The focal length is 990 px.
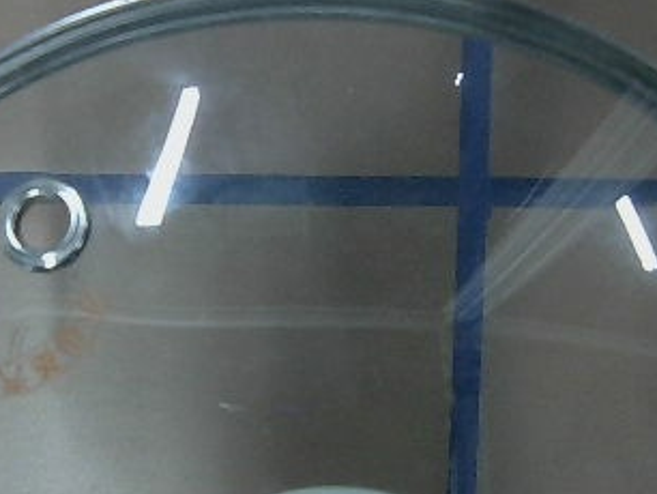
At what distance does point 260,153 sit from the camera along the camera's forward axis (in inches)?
13.37

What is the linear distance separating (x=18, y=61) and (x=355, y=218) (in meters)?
0.170

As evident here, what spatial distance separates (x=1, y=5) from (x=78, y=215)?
7.4 centimetres

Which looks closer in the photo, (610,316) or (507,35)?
(507,35)

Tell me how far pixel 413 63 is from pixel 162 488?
17.1 cm

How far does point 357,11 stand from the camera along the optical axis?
0.195 m

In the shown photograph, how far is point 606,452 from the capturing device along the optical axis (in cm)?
35.3

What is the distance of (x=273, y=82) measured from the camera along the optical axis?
33.8cm

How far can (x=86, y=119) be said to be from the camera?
33.5 cm

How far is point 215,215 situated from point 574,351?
0.133 metres

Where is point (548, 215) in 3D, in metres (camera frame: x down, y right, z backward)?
(-0.010, 0.075, -0.347)

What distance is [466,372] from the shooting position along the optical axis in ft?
1.143

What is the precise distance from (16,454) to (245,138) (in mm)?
137

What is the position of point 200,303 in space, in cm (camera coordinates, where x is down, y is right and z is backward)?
(2.0, -4.4, -34.1)

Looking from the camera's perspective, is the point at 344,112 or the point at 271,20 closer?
the point at 271,20

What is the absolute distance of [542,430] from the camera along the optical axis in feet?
1.153

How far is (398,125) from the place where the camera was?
1.122 ft

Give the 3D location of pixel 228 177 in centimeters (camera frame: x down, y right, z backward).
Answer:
(-2.4, -3.4, -33.9)

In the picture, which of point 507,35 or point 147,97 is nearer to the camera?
point 507,35

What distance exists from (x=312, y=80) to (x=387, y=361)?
0.100 m

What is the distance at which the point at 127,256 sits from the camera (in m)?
0.339
